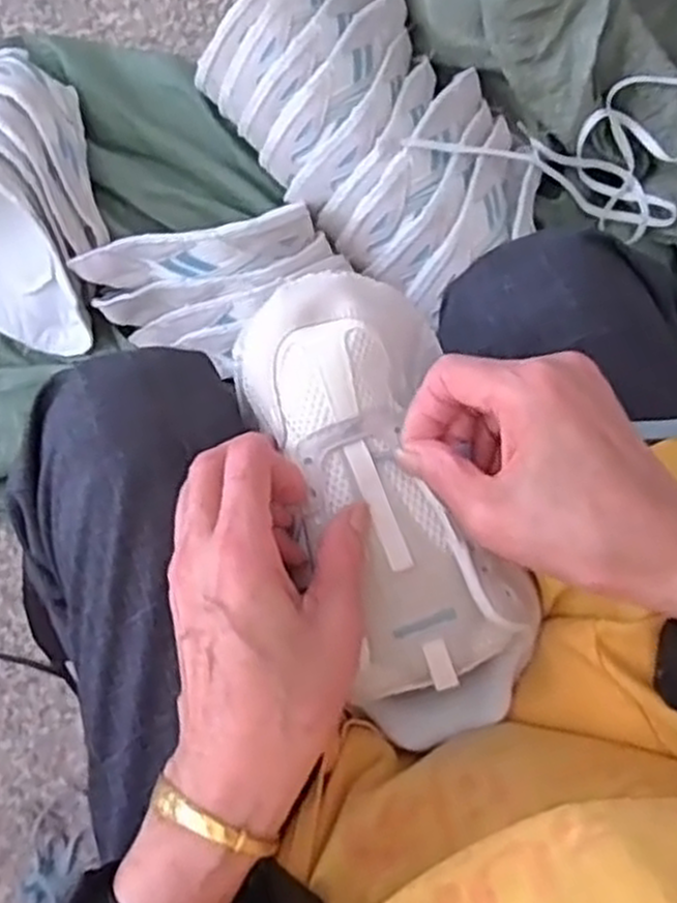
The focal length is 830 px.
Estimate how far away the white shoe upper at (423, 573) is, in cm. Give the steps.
Endpoints: (304, 273), (476, 729)
True span ≈ 22.8 cm
Span in the image = √((476 − 304)² + (729 − 273)²) = 487 px
Distance = focal length × true span ÷ span in the image = 830 × 22.8 ÷ 487 = 38.9 cm
